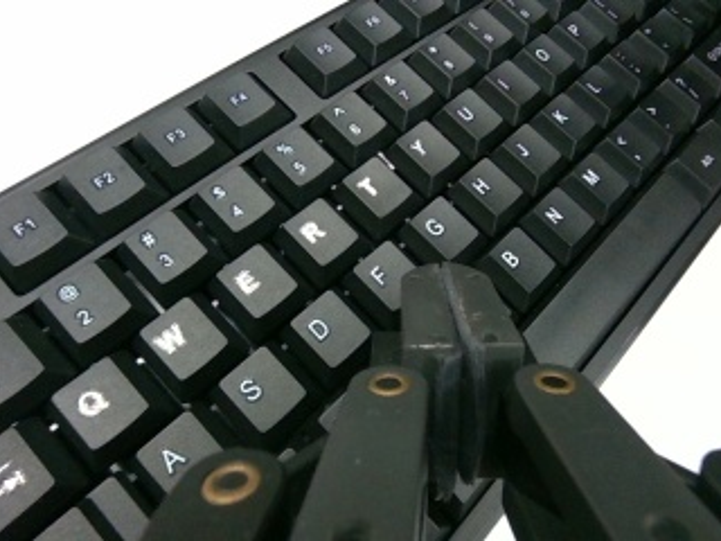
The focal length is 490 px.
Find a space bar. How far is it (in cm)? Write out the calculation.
Position in the image: (564, 332)
Edge pixels: (591, 255), (637, 295)
Apparent span = √((637 - 591)² + (295 - 255)²) = 61 px
Physical span ≈ 1.6 cm
Depth = focal length × physical span / apparent span = 490 × 1.6 / 61 = 12.9 cm
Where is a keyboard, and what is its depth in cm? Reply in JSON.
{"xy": [73, 420], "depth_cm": 9.1}
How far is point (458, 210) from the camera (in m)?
0.129
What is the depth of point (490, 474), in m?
0.078
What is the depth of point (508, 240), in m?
0.124
